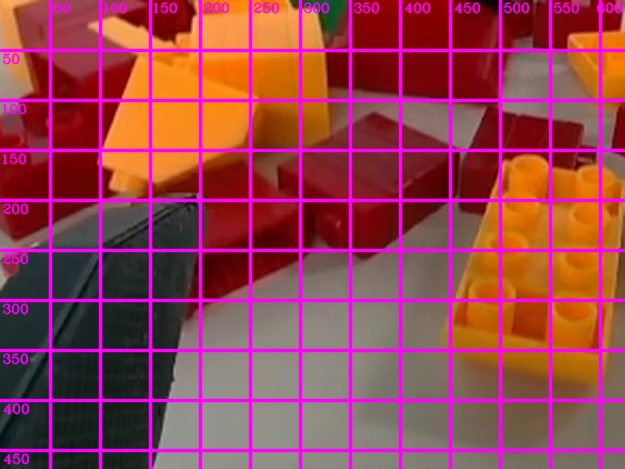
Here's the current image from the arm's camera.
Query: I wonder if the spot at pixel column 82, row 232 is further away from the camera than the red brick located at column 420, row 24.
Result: no
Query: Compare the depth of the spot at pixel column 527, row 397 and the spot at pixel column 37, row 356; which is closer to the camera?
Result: the spot at pixel column 37, row 356
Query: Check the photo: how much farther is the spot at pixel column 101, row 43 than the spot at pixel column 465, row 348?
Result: 7 cm
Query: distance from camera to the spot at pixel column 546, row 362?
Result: 18 cm
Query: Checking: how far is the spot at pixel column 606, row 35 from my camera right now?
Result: 29 cm
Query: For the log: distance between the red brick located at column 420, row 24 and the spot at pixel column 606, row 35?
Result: 7 cm
